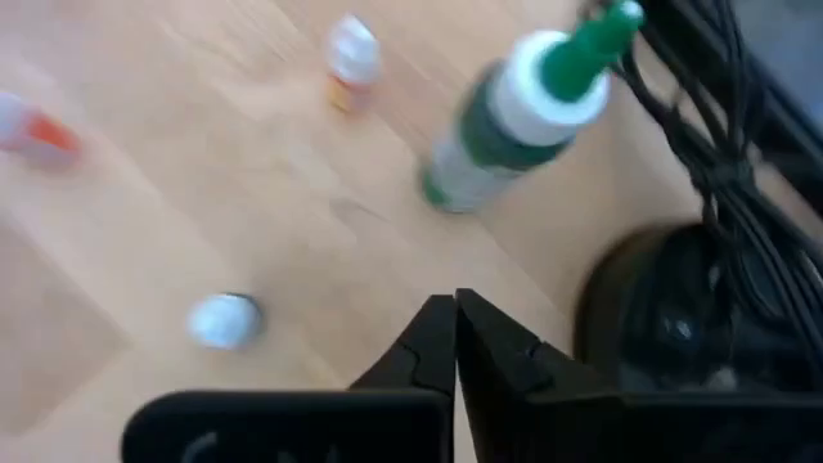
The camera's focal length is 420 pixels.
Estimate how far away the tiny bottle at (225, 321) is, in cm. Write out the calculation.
Real size: about 1.8 cm
Endpoints: (225, 293), (225, 349)
Size in pixels = 349 - 293 = 56 px
Depth = focal length * real size / size in pixels = 420 * 1.8 / 56 = 13.5 cm
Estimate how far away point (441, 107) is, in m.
0.201
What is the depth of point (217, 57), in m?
0.185
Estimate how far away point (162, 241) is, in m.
0.169
